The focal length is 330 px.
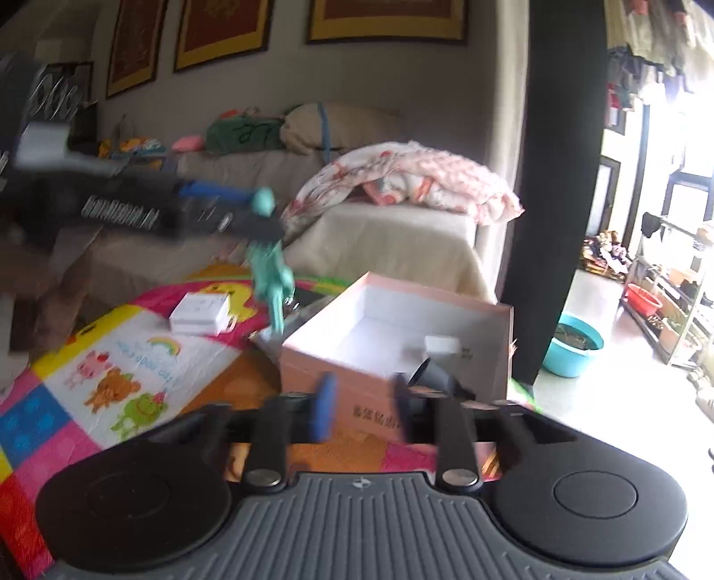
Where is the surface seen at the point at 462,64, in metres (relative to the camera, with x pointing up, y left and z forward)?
(0.915, -0.394, 1.008)

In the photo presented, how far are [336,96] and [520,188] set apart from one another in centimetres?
86.6

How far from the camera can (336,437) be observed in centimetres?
28.1

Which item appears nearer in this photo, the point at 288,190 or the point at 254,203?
the point at 254,203

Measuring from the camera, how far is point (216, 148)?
3.936 ft

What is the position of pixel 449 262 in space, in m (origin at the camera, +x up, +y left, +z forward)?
(0.059, -0.135, 0.500)

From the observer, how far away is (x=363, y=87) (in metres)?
1.16

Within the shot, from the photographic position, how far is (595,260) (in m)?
2.60

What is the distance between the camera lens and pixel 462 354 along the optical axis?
377mm

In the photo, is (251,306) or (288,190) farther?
(288,190)

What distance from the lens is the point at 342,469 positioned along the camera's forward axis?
24.9cm

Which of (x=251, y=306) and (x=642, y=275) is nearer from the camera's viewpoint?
(x=251, y=306)

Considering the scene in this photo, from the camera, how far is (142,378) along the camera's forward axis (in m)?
0.31

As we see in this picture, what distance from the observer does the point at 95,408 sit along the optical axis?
0.25m

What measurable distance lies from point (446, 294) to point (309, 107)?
1047mm

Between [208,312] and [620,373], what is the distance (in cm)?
176.2

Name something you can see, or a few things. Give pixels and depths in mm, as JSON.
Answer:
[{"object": "pink blanket", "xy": [411, 179], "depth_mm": 524}, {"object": "pink cardboard box", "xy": [469, 308], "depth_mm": 404}, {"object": "sofa", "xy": [402, 241], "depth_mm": 516}, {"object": "blue basin", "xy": [574, 353], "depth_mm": 1118}, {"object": "small white block", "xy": [442, 344], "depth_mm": 386}, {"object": "flat white box", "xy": [201, 312], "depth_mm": 398}]

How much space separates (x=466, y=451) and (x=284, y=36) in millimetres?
1723
